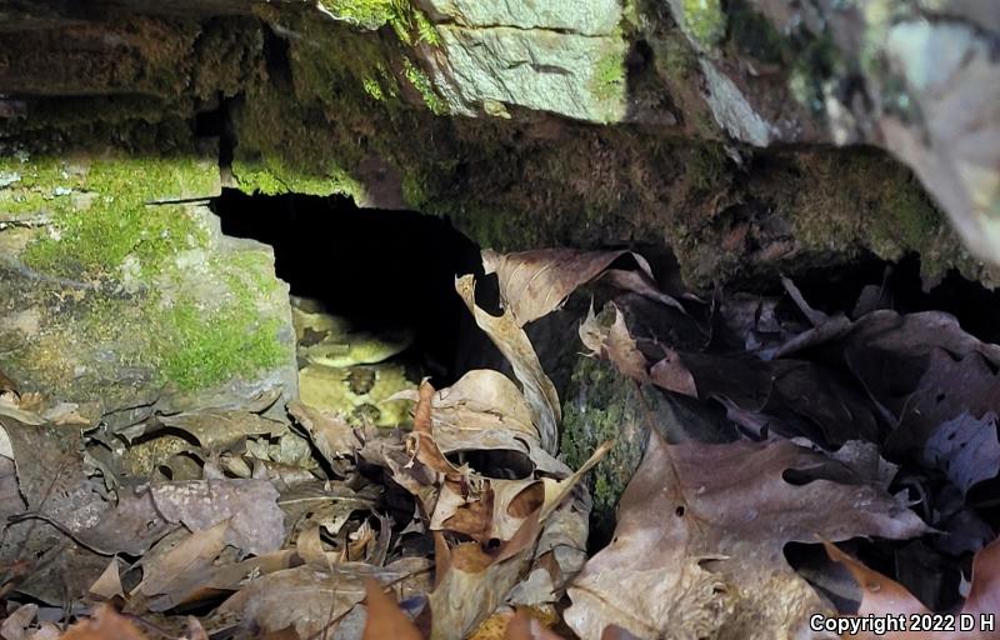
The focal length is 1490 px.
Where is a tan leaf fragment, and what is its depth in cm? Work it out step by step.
Pixel: (520, 364)
Edges: (466, 275), (556, 445)
Apparent span = √((556 - 466)² + (445 - 275)²) = 192 px
True span ≈ 8.5 cm
Depth = focal length × true span / apparent span = 1490 × 8.5 / 192 = 66.0 cm
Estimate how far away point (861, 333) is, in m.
0.594
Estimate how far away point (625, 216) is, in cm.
65.2
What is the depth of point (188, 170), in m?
0.719
